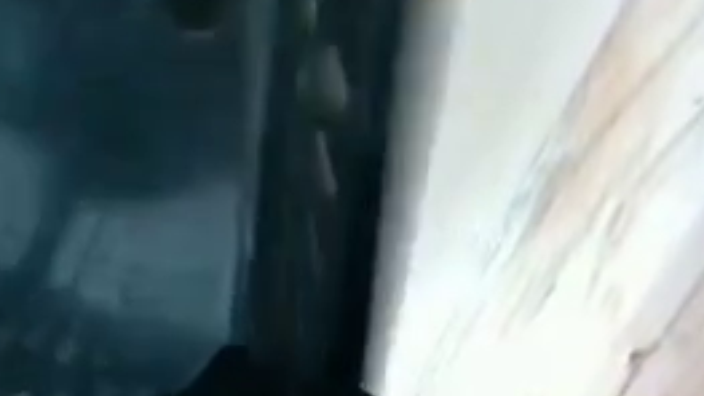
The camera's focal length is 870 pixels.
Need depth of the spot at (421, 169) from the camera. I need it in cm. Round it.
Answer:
Somewhere near 24 cm.
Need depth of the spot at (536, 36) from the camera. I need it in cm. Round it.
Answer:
Somewhere near 23 cm.
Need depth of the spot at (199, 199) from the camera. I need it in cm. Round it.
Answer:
Somewhere near 19 cm.
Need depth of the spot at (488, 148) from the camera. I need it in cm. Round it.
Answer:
Somewhere near 24 cm.
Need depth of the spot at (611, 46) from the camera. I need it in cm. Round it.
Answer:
Somewhere near 23 cm.
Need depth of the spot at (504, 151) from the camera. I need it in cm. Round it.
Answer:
Somewhere near 24 cm.
